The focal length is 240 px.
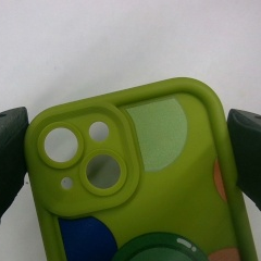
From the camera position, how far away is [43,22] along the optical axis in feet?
0.510

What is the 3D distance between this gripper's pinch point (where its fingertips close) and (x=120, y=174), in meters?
0.029

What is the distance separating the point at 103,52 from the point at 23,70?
52 millimetres

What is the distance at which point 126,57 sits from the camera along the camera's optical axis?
15.2cm

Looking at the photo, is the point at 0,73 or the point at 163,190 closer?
the point at 163,190

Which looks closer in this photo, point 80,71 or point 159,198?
point 159,198

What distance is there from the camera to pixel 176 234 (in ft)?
0.285

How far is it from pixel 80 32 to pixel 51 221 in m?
0.122

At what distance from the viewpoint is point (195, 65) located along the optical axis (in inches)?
6.04

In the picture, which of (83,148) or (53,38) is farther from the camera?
(53,38)

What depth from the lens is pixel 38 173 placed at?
8.4 centimetres

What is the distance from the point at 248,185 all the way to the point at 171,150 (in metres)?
0.029

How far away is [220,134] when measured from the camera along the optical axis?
8.8cm

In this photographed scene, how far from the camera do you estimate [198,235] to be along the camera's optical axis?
0.088 meters

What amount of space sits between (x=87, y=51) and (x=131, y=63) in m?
0.030

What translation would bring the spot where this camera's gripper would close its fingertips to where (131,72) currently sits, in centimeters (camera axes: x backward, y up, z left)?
(-3.7, 3.9, -0.1)

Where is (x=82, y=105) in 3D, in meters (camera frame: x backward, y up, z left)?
(-0.083, 0.009, 0.017)

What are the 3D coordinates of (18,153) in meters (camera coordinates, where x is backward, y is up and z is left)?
(-0.082, -0.008, 0.041)

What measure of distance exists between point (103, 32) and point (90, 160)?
0.342 feet

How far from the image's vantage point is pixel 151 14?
163 mm

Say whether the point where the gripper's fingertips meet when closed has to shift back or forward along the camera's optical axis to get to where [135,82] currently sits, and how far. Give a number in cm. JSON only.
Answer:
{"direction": "forward", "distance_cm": 3.5}

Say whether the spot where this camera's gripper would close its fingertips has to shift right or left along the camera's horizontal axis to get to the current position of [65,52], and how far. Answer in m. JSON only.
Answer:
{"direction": "left", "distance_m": 0.042}

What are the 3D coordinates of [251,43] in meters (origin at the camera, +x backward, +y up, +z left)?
(-0.161, 0.057, -0.079)

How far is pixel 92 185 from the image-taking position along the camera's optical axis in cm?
8.3

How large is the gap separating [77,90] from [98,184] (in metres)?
0.075
